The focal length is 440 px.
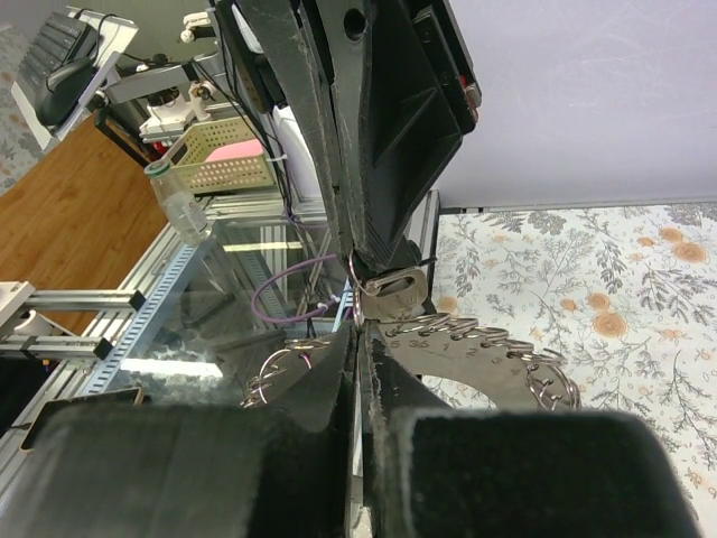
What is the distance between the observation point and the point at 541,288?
62.1 cm

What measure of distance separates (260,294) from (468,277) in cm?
34.2

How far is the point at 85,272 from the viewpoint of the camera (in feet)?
6.20

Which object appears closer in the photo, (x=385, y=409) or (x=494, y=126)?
(x=385, y=409)

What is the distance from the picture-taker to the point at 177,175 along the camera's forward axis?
818mm

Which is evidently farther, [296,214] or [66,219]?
[66,219]

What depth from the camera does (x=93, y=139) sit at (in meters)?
2.02

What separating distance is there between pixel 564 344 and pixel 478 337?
17.77 inches

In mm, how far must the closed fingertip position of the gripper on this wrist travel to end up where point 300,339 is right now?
517

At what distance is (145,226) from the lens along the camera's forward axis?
2216mm

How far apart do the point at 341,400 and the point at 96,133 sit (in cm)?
241.1

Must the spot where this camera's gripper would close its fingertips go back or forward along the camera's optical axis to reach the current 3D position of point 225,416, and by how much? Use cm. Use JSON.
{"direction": "back", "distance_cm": 11.5}

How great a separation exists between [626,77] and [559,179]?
0.18m

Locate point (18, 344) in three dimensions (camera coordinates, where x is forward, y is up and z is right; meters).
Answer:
(0.747, -0.122, -0.593)

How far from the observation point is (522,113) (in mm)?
699

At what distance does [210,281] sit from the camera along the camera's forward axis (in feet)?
2.61

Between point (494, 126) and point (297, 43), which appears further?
point (494, 126)

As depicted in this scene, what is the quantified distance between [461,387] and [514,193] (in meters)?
0.42

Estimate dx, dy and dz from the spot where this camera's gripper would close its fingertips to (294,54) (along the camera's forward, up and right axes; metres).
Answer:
(0.006, 0.097, -0.024)

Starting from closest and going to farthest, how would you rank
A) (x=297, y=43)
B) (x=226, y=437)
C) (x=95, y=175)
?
(x=226, y=437), (x=297, y=43), (x=95, y=175)

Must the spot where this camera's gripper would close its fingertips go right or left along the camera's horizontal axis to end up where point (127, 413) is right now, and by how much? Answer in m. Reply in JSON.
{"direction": "left", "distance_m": 0.018}

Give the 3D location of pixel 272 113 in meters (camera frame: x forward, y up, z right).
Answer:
(0.527, 0.193, -0.108)

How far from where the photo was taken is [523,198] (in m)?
0.81

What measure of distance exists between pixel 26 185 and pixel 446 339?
209.8 centimetres

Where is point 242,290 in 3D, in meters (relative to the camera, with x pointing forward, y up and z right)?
(0.760, -0.029, -0.208)

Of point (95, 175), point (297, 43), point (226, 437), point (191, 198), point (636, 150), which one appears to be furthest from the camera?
point (95, 175)

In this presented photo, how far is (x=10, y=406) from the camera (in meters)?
0.69
